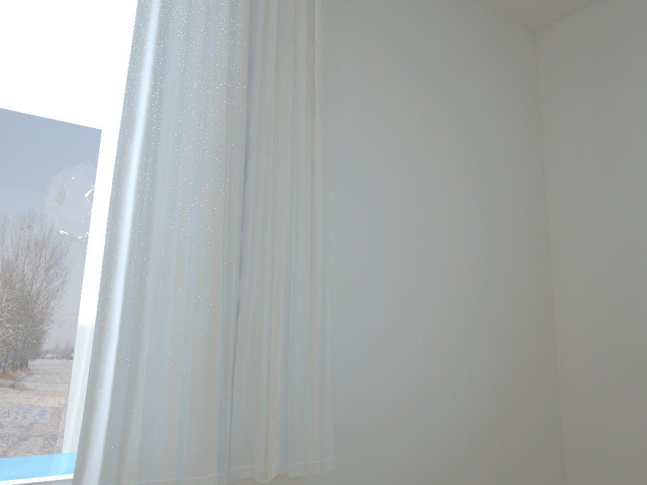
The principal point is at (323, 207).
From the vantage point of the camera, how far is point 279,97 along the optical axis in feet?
6.49

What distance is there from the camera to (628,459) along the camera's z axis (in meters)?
2.35

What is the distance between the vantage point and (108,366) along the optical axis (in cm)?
150

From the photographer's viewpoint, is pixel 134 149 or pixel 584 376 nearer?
pixel 134 149

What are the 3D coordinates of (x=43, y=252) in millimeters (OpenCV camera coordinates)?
(-807, 130, 1611)

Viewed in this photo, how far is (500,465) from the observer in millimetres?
2346

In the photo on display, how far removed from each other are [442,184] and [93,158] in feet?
4.69

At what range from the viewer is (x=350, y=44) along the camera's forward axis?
7.54 ft

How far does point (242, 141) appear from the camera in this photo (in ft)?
5.97

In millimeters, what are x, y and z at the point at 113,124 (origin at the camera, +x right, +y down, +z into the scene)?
(-672, -266, 1789)

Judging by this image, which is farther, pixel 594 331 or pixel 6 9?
pixel 594 331

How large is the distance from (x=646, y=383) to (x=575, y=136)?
1.18m

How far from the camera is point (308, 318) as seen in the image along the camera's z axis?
6.16ft

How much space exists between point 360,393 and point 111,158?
1.18 meters

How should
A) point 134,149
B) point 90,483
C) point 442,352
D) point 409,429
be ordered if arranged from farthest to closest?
point 442,352, point 409,429, point 134,149, point 90,483

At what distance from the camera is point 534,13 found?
9.53 feet

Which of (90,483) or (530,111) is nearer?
(90,483)

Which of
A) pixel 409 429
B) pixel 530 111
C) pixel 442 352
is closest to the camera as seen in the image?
pixel 409 429

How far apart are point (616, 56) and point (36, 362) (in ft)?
8.90

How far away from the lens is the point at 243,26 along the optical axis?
6.29ft

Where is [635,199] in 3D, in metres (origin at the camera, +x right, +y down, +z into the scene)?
(1.39, -0.04, 2.49)

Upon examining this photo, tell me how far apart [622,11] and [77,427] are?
285cm

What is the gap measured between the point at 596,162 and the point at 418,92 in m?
0.95
